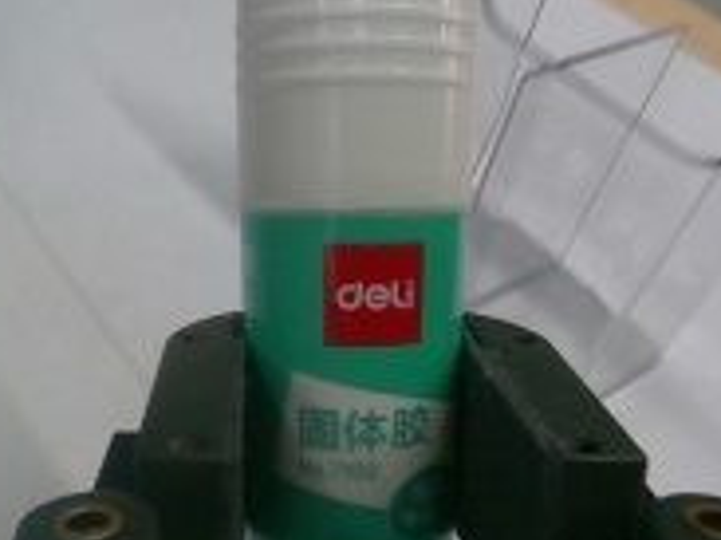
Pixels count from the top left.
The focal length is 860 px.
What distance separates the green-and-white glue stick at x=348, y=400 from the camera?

~8.0 centimeters

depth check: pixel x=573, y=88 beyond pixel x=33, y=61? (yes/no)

No

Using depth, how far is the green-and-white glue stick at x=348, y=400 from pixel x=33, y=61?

~26.1 centimeters

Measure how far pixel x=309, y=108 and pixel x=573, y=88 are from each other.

~11.9 centimeters

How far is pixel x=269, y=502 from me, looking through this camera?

~8.4 centimeters

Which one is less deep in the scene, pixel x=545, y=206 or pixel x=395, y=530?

Pixel x=395, y=530

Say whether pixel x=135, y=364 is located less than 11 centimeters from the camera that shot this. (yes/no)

No

